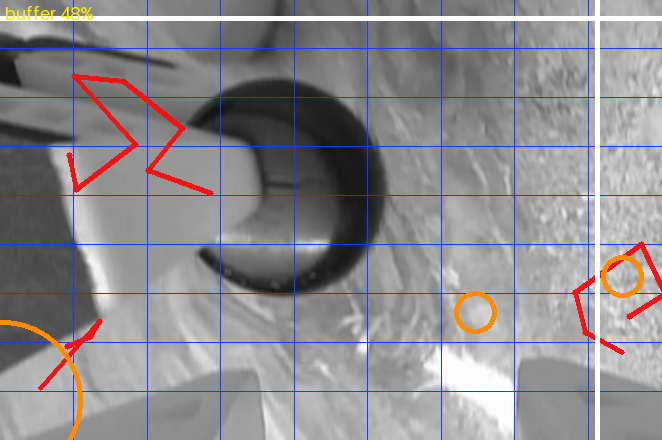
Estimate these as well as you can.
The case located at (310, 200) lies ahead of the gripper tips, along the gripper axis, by 65 mm.
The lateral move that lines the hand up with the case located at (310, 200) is 15 mm left.
